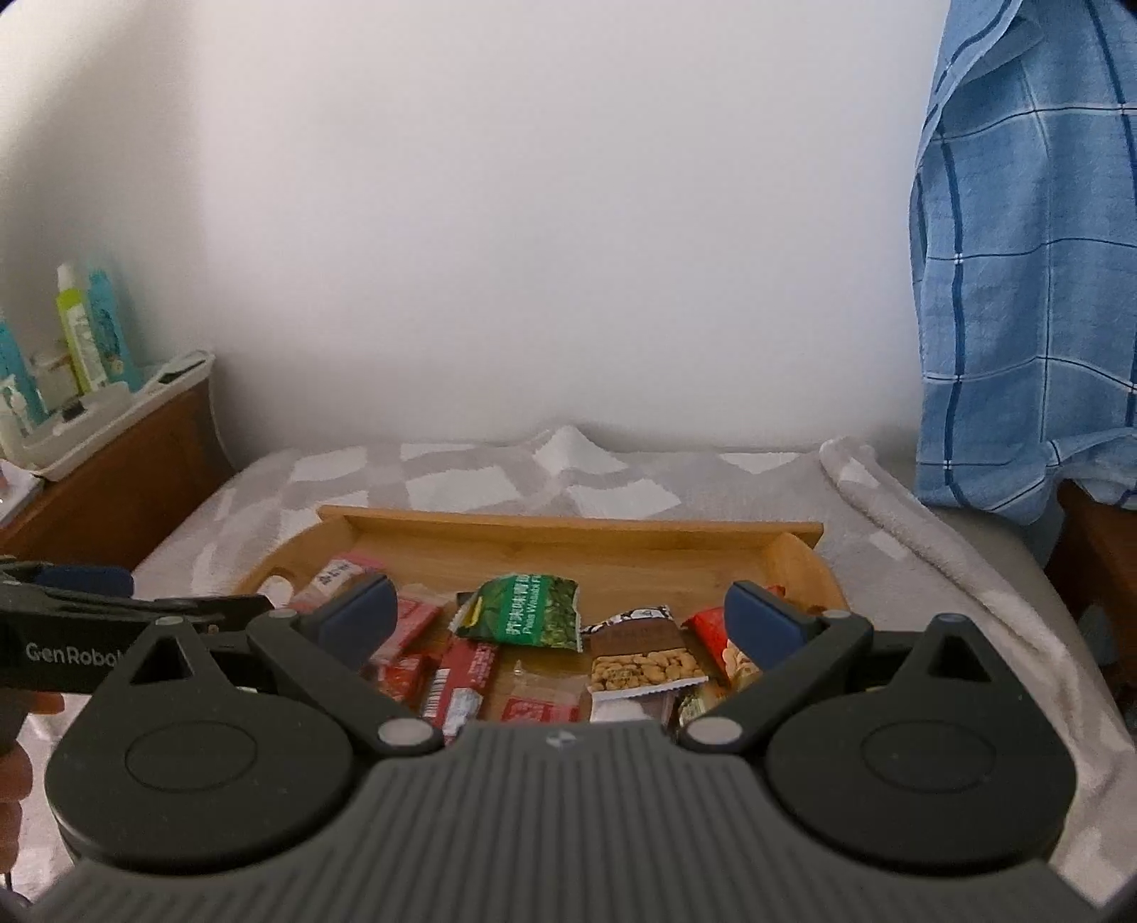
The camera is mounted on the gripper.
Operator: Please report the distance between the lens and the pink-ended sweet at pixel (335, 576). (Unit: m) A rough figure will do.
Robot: About 0.31 meters from the camera.
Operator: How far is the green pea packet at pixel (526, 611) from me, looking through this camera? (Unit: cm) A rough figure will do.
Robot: Roughly 28 centimeters.
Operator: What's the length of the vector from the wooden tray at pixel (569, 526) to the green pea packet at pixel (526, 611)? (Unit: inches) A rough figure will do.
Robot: About 3 inches apart.
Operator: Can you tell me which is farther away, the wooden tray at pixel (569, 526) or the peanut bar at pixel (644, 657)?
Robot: The wooden tray, it's more distant.
